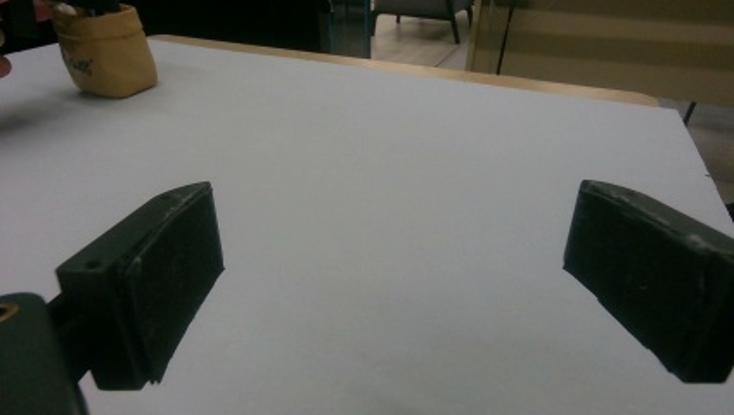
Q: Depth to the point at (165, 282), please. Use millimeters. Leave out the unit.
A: 68
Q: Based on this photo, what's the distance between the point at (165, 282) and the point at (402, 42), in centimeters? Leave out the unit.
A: 349.4
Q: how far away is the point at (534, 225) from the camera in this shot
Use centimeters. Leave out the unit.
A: 21.6
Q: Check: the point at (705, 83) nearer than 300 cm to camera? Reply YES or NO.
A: YES
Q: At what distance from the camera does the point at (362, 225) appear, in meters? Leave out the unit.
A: 0.220
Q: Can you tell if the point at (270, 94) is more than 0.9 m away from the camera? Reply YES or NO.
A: NO
